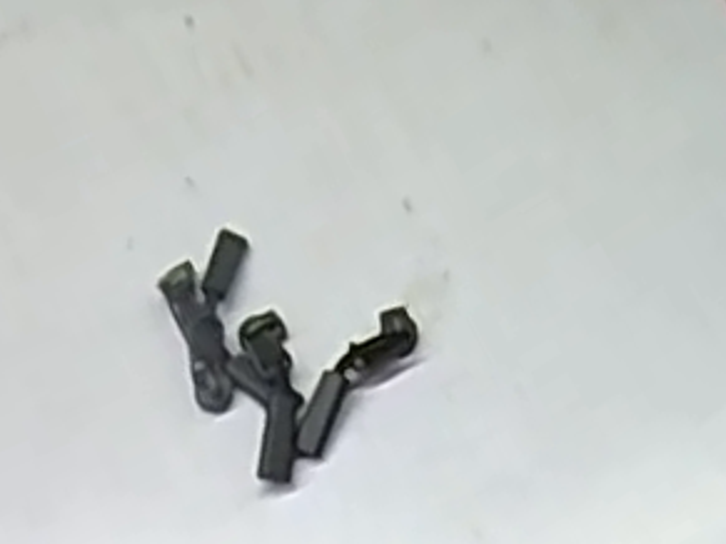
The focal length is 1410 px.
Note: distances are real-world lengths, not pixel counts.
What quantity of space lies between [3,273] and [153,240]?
0.153 feet

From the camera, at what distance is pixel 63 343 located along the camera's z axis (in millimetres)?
416

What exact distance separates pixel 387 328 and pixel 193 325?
5.6 centimetres

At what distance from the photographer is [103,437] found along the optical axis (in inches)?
15.75

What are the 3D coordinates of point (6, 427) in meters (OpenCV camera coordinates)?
(-0.101, 0.044, 0.404)

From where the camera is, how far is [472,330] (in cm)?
41.3

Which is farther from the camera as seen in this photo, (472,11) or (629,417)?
(472,11)

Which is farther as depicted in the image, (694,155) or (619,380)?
(694,155)

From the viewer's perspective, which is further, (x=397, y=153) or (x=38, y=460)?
(x=397, y=153)

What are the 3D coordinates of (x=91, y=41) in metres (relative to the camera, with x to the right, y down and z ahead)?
(-0.093, -0.079, 0.478)

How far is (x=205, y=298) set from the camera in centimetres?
41.0

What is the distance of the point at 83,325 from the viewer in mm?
419

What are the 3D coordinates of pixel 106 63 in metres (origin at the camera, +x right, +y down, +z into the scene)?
(-0.087, -0.070, 0.473)

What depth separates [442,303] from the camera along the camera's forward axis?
0.419m

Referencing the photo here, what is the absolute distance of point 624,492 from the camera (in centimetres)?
38.6

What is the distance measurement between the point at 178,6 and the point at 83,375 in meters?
0.146

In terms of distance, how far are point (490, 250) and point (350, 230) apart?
0.043 metres

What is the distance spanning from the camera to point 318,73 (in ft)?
1.542

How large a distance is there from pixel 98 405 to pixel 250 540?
62 mm

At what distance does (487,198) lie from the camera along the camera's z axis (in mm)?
440

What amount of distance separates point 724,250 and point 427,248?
0.290ft
